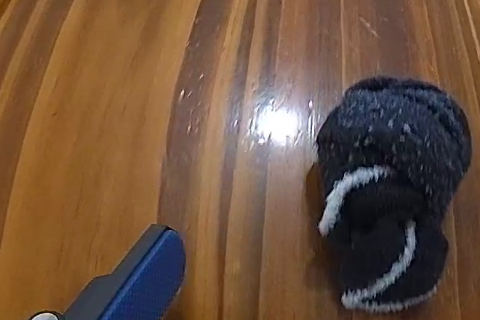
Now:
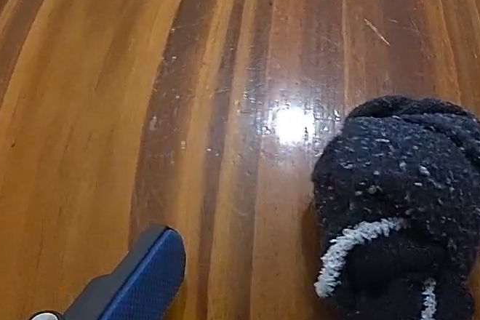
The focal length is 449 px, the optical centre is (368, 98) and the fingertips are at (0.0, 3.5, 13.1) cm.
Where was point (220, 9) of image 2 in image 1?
[237, 3]
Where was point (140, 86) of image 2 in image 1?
[169, 66]
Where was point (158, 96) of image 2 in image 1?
[185, 75]
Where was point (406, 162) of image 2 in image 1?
[393, 122]
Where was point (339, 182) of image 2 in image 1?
[340, 139]
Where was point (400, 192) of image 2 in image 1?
[388, 144]
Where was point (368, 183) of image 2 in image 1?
[364, 137]
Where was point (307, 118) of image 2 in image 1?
[311, 96]
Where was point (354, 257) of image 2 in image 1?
[351, 199]
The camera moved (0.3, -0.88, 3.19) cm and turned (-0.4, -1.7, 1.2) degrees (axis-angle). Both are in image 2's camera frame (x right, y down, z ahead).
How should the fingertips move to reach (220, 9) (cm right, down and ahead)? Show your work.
Match in image 1: (237, 3)
Lens distortion: small
Corrected for the turn = (237, 3) rotated by (0.4, 1.7, -1.2) degrees = (249, 3)
Parallax in x = 249 - 220 = 29 px
Pixels from centre = 249 - 368 = -119 px
Depth = (focal length * move right - pixels from centre * move ahead) / parallax = (449 * 0.3 - (-119) * 3.19) / 29 = (134.7 - (-379.61)) / 29 = 514.31 / 29 = 17.7 cm
Right of the camera ≈ -6.2 cm
Down from the camera ≈ -3.8 cm
Offset = (right, down, depth) - fingertips = (-6.2, -3.8, 17.7) - (0.0, 3.5, 13.1) = (-6.2, -7.3, 4.6) cm
If I closed now, would that point be between the fingertips? no
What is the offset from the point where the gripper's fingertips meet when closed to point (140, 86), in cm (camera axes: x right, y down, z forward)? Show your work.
Match in image 1: (169, 66)
Lens distortion: too large to triangulate
Depth ≈ 14.7 cm
Right of the camera ≈ -8.2 cm
Down from the camera ≈ -0.5 cm
Offset = (right, down, depth) - fingertips = (-8.2, -0.5, 14.7) - (0.0, 3.5, 13.1) = (-8.2, -4.0, 1.6) cm
If I closed now, would that point be between the fingertips? no
